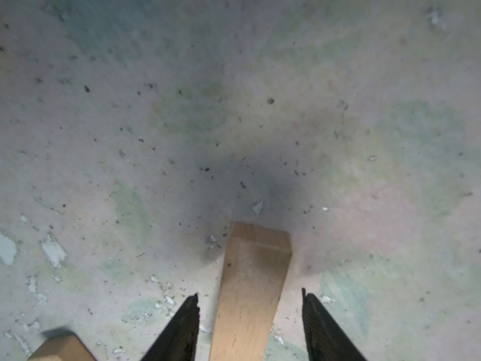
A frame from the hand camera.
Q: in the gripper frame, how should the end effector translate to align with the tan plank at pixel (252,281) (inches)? 0.1 inches right; 0.5 inches up.
